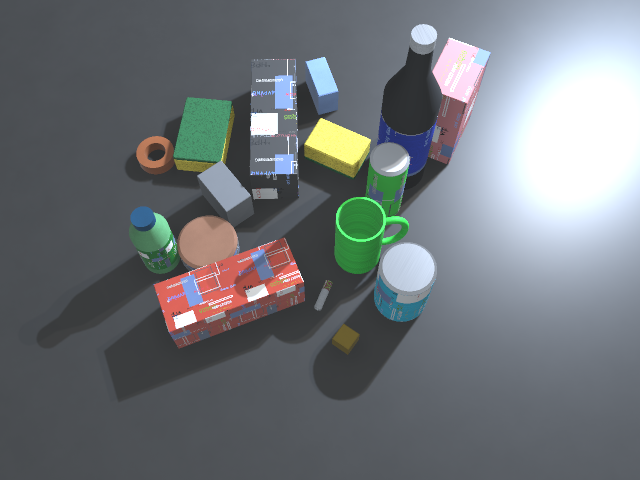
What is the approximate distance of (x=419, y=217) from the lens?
106.9 cm

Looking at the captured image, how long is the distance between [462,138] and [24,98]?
2.302 ft

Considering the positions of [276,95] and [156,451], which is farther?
[276,95]

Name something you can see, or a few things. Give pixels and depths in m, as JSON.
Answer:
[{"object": "can", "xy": [404, 281], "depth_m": 0.908}]

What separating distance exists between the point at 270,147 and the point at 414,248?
26.4 cm

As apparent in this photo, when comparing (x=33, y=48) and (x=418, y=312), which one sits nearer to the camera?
(x=418, y=312)

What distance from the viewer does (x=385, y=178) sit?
3.134ft

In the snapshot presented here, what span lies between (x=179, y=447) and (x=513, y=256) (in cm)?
53.2

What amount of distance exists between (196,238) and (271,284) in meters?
0.144

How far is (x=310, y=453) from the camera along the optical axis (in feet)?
3.037

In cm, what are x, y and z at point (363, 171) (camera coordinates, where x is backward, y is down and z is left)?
(-110.3, -10.5, -6.6)

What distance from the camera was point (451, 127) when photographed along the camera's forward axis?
1.023 metres

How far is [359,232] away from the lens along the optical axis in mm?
1051

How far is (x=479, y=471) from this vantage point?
916 millimetres

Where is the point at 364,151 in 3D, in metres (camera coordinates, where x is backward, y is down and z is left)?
(-1.075, -0.132, -0.066)

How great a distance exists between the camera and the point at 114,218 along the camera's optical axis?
1069 millimetres

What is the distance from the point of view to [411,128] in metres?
0.939

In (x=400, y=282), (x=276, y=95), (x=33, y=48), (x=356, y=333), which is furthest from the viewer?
(x=33, y=48)
